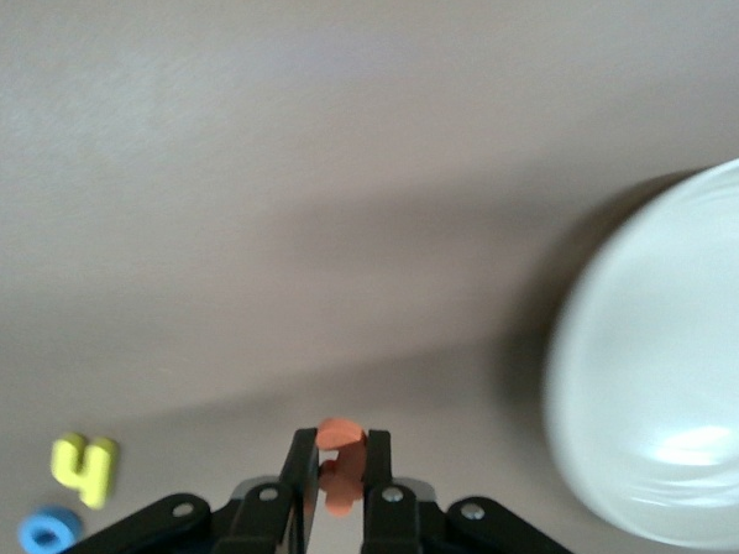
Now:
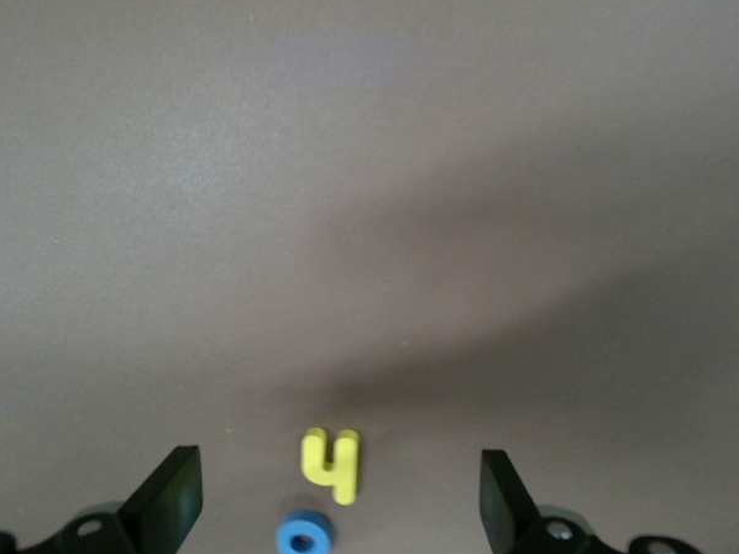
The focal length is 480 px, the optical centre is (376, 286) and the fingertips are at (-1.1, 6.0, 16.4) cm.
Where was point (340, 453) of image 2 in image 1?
[91, 460]
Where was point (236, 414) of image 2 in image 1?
out of view
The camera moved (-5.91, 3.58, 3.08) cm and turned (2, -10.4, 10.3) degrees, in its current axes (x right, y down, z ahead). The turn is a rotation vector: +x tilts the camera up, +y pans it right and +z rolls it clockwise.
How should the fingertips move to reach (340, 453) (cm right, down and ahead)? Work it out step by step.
In image 1: (91, 460)
Lens distortion: small
Corrected for the turn = (91, 460) rotated by (-2, 10.4, -10.3) degrees = (229, 502)
Disparity in x = 229 - 340 = -111 px
Pixels from centre = 229 - 376 = -147 px
Depth = (focal length × move right - pixels from centre × move ahead) / disparity = (480 × (-5.91) - (-147) × 3.08) / (-111) = (-2836.8 - (-452.76)) / (-111) = -2384.04 / (-111) = 21.5 cm
Right of the camera = (x - centre x) × depth / focal length = (340 - 376) × 21.5 / 480 = -1.6 cm
Down from the camera = (y - centre y) × depth / focal length = (453 - 286) × 21.5 / 480 = 7.5 cm
Offset = (right, down, depth) - fingertips = (-1.6, 7.5, 21.5) - (-1.1, 6.0, 16.4) = (-0.5, 1.5, 5.1) cm
If I closed now, would that point be between the fingertips? no
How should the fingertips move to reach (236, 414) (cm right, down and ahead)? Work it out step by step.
In image 1: out of view, so can't triangulate
Depth by eye ≈ 21.4 cm
Right of the camera = (x - centre x) × depth / focal length = (236 - 376) × 21.4 / 480 = -6.2 cm
Down from the camera = (y - centre y) × depth / focal length = (414 - 286) × 21.4 / 480 = 5.7 cm
Offset = (right, down, depth) - fingertips = (-6.2, 5.7, 21.4) - (-1.1, 6.0, 16.4) = (-5.1, -0.3, 5.0) cm
If I closed now, would that point be between the fingertips? no
